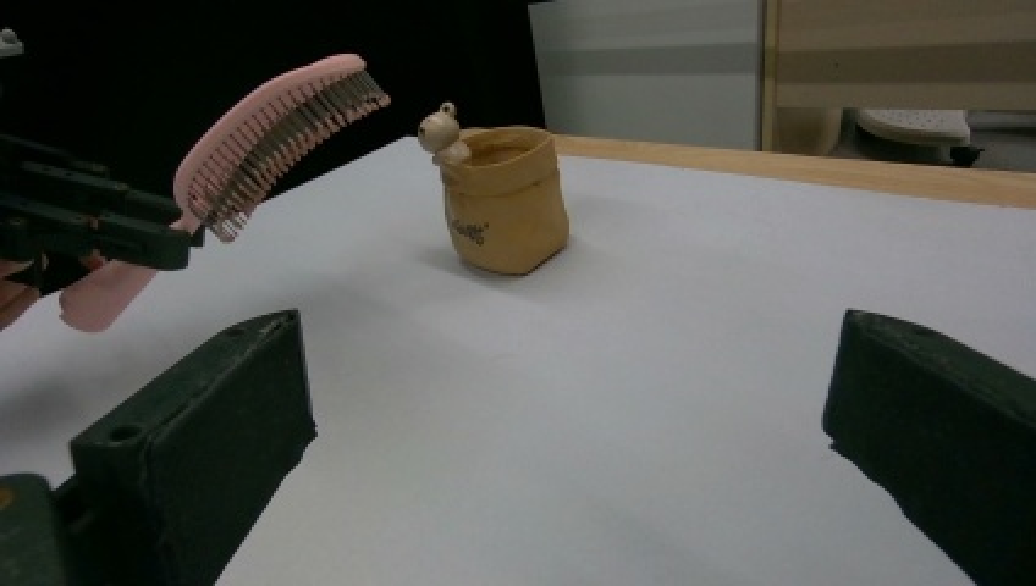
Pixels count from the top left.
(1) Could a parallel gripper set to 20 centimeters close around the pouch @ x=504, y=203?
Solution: yes
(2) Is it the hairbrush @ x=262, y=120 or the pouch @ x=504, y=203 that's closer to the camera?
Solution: hairbrush
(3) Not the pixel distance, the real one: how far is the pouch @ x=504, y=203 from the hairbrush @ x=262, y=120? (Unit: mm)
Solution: 134
